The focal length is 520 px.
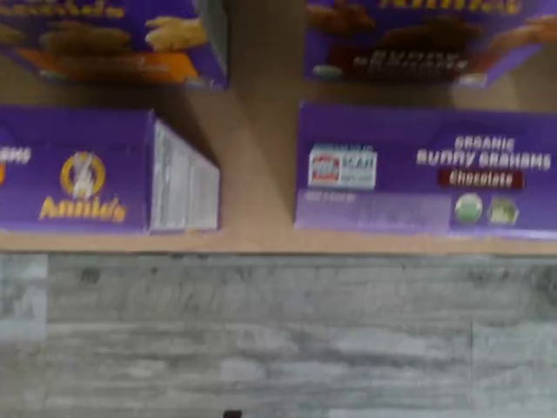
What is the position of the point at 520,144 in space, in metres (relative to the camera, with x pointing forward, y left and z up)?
(0.193, -0.086, 0.027)

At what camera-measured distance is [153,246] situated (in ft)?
1.307

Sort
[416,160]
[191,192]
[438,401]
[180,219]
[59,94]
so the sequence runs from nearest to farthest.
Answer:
[416,160], [180,219], [191,192], [59,94], [438,401]

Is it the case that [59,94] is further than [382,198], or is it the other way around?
[59,94]

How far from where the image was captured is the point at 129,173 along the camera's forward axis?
0.643 feet

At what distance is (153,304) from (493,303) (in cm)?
29.8

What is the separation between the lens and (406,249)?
0.397m

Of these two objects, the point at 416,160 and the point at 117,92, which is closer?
the point at 416,160

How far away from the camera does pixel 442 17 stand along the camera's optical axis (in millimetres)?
270

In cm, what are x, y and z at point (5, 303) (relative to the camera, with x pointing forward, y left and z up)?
(46.7, 24.8, -7.5)

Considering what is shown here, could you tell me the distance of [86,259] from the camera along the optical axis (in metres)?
0.467

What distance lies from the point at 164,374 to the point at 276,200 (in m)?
0.193

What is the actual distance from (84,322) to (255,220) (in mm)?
191

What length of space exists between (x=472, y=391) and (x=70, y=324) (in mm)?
357

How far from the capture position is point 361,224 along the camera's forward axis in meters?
0.195

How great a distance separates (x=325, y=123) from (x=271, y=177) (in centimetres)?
20.2

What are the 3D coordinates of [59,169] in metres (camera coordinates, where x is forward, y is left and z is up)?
(0.196, 0.084, 0.018)

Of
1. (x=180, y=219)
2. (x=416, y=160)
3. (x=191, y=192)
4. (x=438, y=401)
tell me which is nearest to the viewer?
(x=416, y=160)

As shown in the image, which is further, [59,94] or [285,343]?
[285,343]

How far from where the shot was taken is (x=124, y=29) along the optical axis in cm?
28.1

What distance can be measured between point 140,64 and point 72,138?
156mm

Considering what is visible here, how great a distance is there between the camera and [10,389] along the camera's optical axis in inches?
18.29

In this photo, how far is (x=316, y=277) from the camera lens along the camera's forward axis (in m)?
0.464
